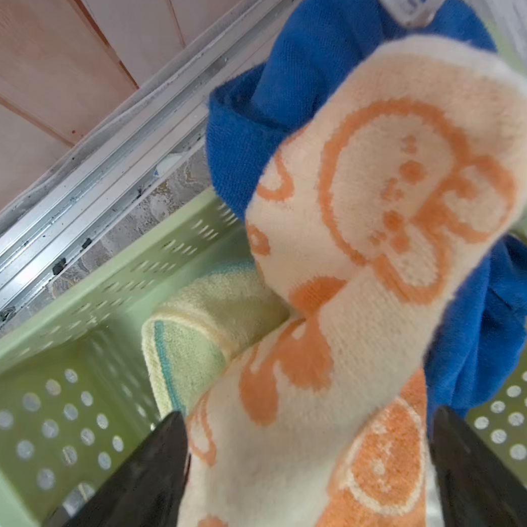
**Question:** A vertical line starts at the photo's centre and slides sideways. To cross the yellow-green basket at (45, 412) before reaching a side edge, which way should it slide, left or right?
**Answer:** left

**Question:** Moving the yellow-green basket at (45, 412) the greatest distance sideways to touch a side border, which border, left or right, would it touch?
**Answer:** right

